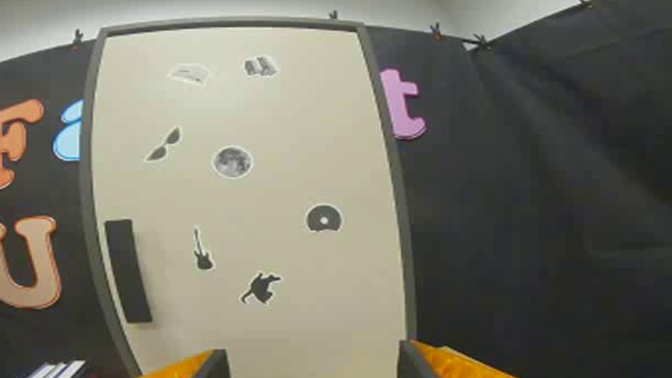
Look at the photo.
What depth does the camera see the cabinet @ (254,259) at? Report lengths in cm. 41
From this vantage point, how far off is the point at (292,194)? Report lengths in cm. 43
How far is the point at (118,83) from where the picture was taken? Report lengths in cm. 38
